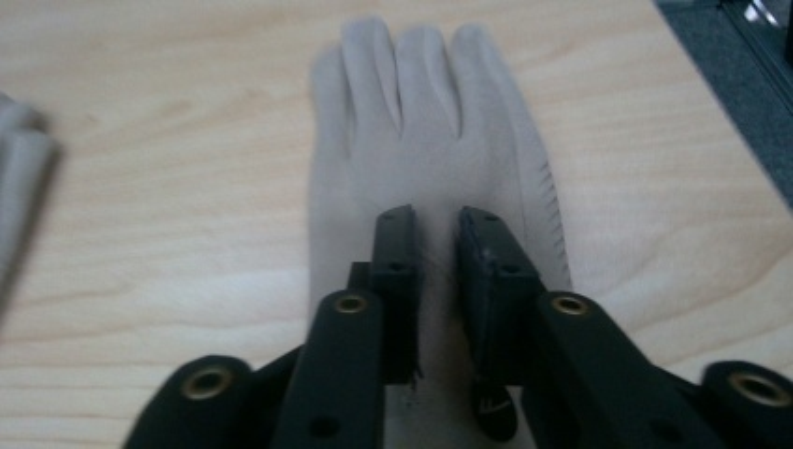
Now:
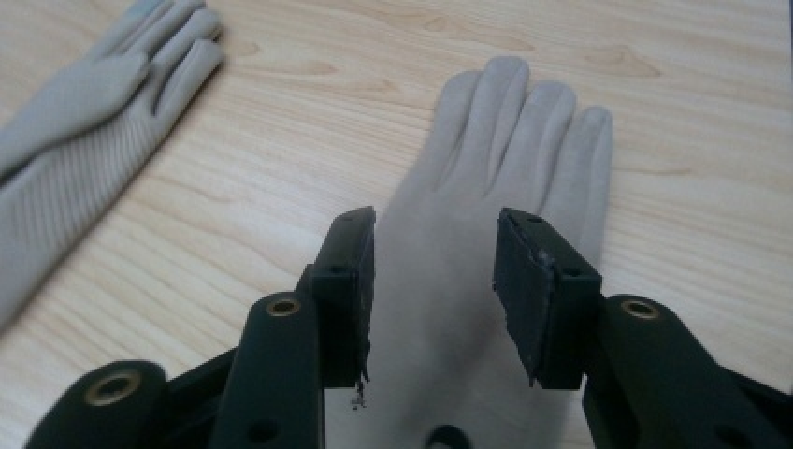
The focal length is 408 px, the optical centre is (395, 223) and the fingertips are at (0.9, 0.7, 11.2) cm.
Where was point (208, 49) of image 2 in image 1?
[33, 142]
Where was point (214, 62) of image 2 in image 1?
[46, 153]
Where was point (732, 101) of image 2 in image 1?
out of view
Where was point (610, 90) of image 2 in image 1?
[466, 7]
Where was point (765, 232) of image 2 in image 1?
[664, 65]
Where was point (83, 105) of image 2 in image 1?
out of view
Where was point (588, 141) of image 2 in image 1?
[473, 51]
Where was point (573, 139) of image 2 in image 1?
[459, 55]
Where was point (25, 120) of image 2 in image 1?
out of view
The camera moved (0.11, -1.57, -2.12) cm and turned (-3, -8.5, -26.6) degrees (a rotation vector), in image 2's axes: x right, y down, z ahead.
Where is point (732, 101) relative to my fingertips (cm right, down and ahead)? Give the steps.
In image 1: out of view, so can't triangulate
Depth ≈ 20.2 cm
Right of the camera = (x - centre x) × depth / focal length = (732 - 395) × 20.2 / 408 = 16.7 cm
Down from the camera = (y - centre y) × depth / focal length = (101 - 223) × 20.2 / 408 = -6.0 cm
From the fingertips = (right, down, depth) - fingertips = (16.7, -6.0, 20.2) - (0.9, 0.7, 11.2) = (15.8, -6.7, 9.0) cm
Would closing now pinch that exact spot? no
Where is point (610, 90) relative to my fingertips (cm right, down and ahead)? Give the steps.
In image 1: (466, 7)
Lens distortion: small
With the camera's turn undone = (466, 7) rotated by (3, 8.5, 26.6) degrees = (635, 41)
Parallax in y = 41 - 90 = -49 px
Pixels from centre = 41 - 223 = -182 px
Depth = (focal length × move down - pixels from centre × move ahead) / parallax = (408 × (-1.57) - (-182) × (-2.12)) / (-49) = (-640.56 - 385.84) / (-49) = -1026.4 / (-49) = 20.9 cm
Right of the camera = (x - centre x) × depth / focal length = (610 - 395) × 20.9 / 408 = 11.0 cm
Down from the camera = (y - centre y) × depth / focal length = (90 - 223) × 20.9 / 408 = -6.8 cm
From the fingertips = (right, down, depth) - fingertips = (11.0, -6.8, 20.9) - (0.9, 0.7, 11.2) = (10.1, -7.5, 9.7) cm
Would closing now pinch that exact spot? no
